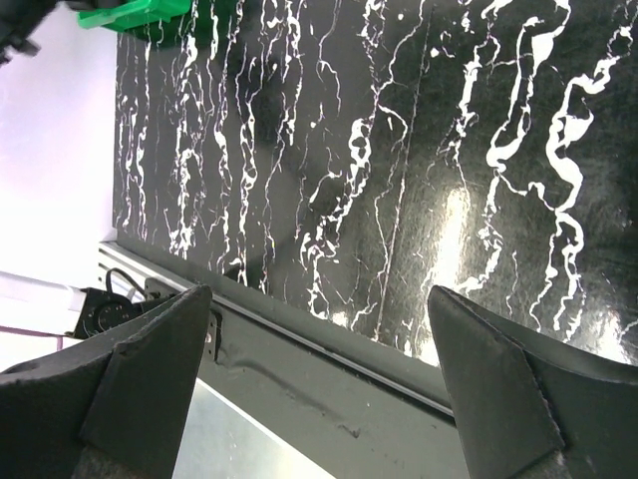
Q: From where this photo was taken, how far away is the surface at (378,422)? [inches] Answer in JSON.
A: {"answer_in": 14.6}
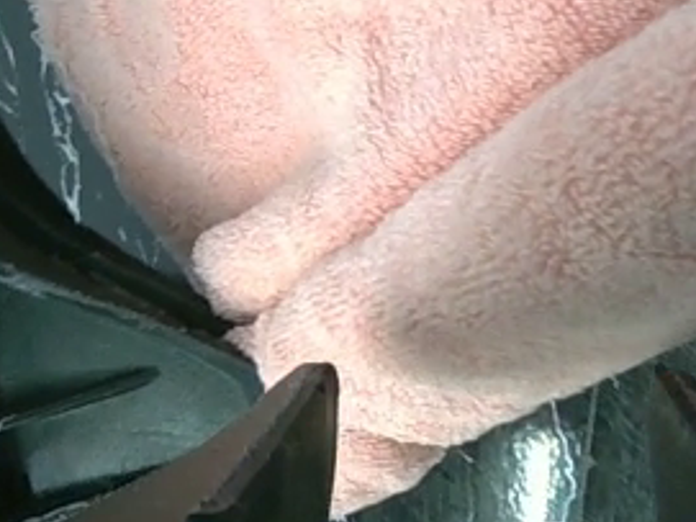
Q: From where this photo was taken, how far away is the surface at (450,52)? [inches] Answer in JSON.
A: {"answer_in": 6.3}
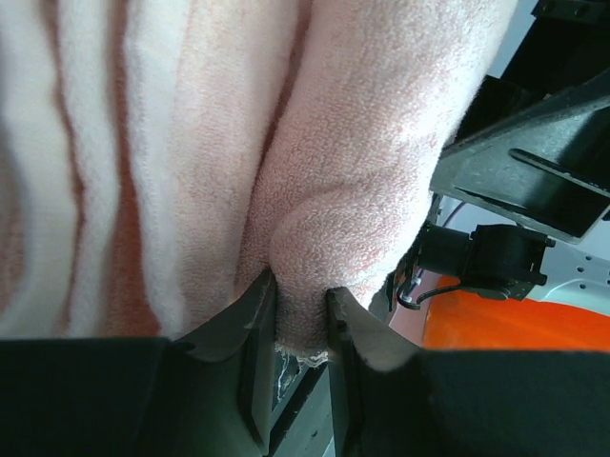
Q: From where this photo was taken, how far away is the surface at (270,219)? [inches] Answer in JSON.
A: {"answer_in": 5.5}
